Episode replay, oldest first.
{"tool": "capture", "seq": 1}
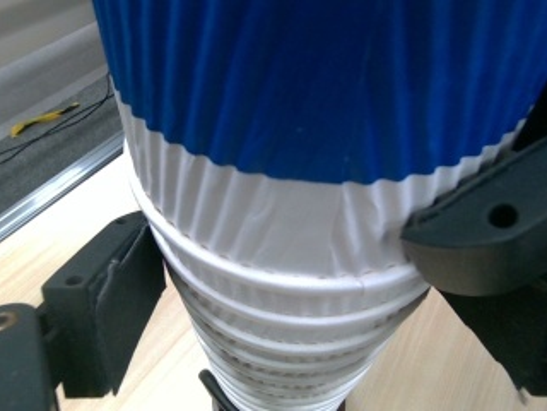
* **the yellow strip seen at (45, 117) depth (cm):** 150.2
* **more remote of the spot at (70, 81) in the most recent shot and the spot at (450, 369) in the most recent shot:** spot at (70, 81) in the most recent shot
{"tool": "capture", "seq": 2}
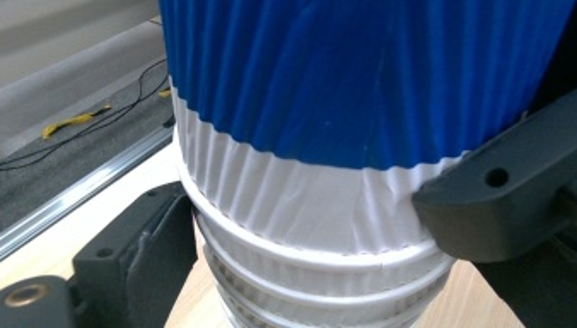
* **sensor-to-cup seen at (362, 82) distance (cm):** 4.7
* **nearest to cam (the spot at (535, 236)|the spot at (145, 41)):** spot at (535, 236)
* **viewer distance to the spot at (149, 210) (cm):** 8.3
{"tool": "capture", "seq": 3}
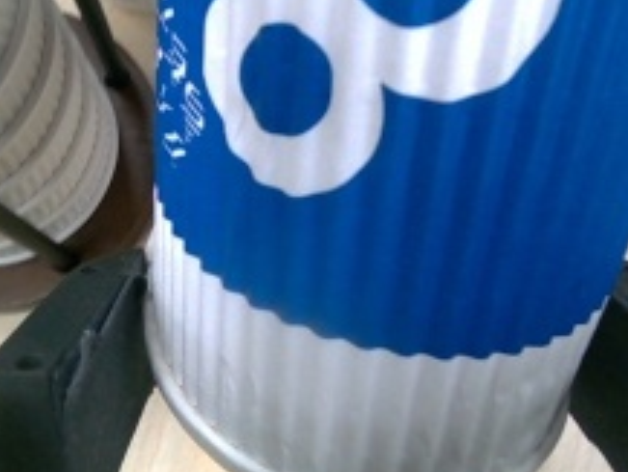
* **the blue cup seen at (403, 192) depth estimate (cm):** 5.3
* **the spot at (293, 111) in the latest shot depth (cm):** 5.1
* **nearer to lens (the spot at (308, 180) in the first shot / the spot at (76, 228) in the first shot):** spot at (308, 180) in the first shot
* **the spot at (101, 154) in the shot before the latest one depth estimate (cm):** 143.7
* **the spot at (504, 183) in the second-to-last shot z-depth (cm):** 5.8
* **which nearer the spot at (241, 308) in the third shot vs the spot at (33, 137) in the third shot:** spot at (241, 308) in the third shot
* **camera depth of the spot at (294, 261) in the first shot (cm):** 6.2
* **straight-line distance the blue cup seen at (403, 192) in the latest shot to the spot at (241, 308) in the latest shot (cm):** 2.1
